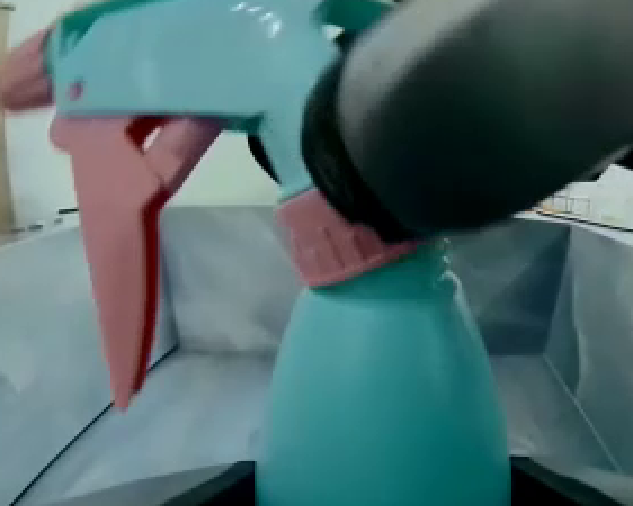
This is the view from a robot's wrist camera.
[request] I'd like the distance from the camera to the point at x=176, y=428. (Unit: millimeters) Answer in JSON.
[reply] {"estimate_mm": 218}
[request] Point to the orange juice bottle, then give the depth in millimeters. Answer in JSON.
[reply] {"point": null, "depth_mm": null}
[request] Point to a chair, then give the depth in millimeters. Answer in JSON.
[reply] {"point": null, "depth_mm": null}
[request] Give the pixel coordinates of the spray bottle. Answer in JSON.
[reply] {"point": [384, 491]}
